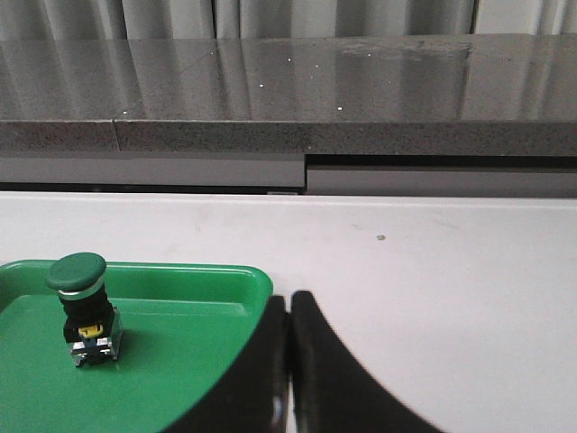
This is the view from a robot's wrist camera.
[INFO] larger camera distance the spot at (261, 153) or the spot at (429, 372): the spot at (261, 153)
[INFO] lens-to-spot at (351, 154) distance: 53.9 cm
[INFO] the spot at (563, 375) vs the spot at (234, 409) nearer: the spot at (234, 409)
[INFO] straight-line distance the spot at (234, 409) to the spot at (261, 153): 48.4 cm
